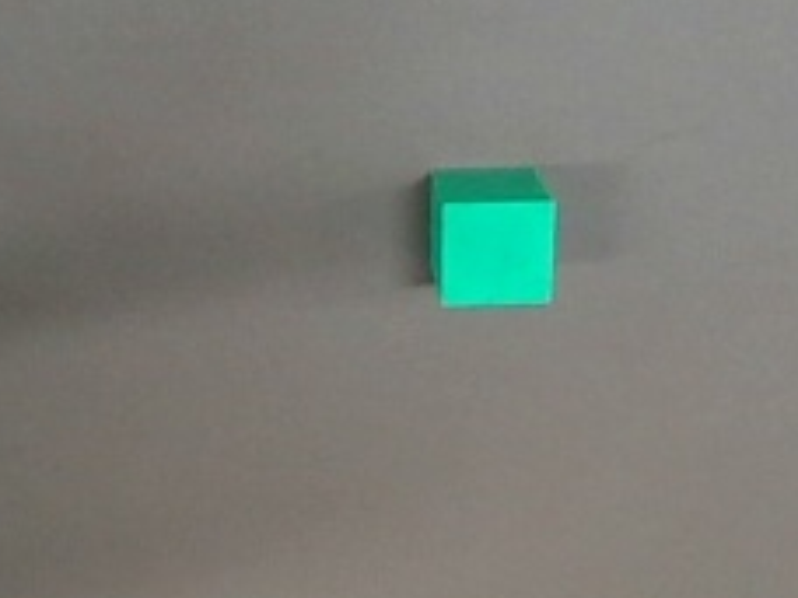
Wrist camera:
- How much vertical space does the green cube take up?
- 4 centimeters.
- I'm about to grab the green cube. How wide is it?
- 4 centimeters.
